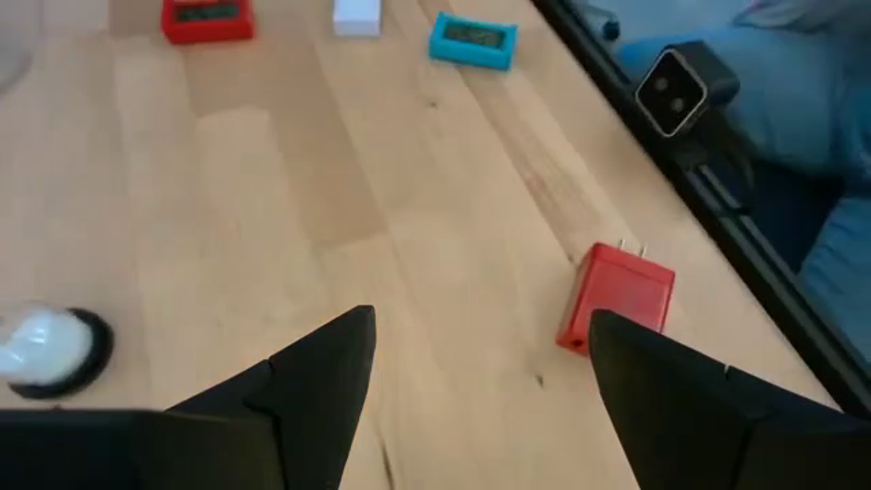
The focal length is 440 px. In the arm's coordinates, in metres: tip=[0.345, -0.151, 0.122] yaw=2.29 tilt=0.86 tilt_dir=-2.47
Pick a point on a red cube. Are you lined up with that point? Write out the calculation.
Red cube: pixel (619, 296)
Where the gripper would land if lowered straight down: (448, 413)
Gap right in the image ≈ 0.087 m
Gap up in the image ≈ 0.053 m
Image right, in the arm's axes = (cos(yaw), sin(yaw)) = (cos(2.29), sin(2.29)) = (-0.659, 0.752)
Image up, in the arm's axes = (-sin(yaw), cos(yaw)) = (-0.752, -0.659)
Move = gap right × image right + gap up × image up = 0.087 × (-0.659, 0.752) + 0.053 × (-0.752, -0.659) = (-0.097, 0.030) m
Goal = tip + move = (0.345, -0.151) + (-0.097, 0.030) = (0.248, -0.121) m
Distance to move = √((-0.097)² + 0.030²) = 0.102 m
Lined up (within 0.02 m)? 0.102 ≥ 0.02, so no
